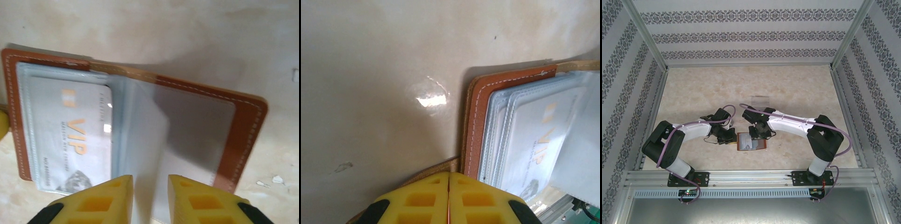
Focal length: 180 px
**Question:** What about the VIP credit card at [69, 136], within 6 in of the jaw tips? True or false?
**Answer:** true

**Question:** What about the pale sheet at [140, 140], within 0.55 in of the jaw tips? True or false?
**Answer:** false

